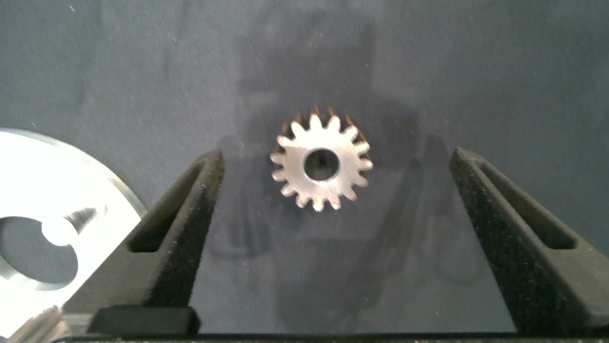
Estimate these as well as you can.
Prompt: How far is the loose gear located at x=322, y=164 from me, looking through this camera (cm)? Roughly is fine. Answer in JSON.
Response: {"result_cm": 16}

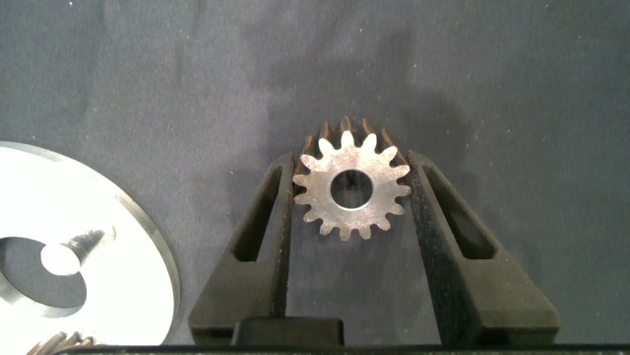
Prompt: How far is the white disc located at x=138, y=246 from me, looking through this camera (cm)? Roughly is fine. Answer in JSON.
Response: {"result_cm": 15}

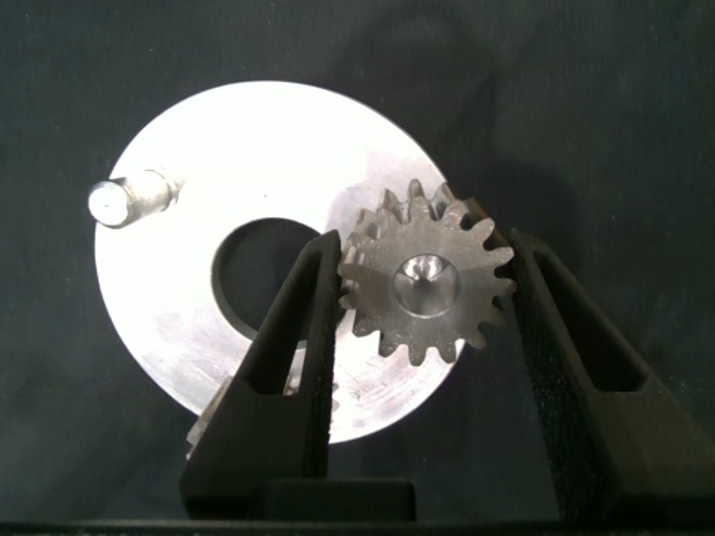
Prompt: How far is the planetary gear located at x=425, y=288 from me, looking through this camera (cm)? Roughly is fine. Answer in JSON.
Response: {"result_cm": 11}

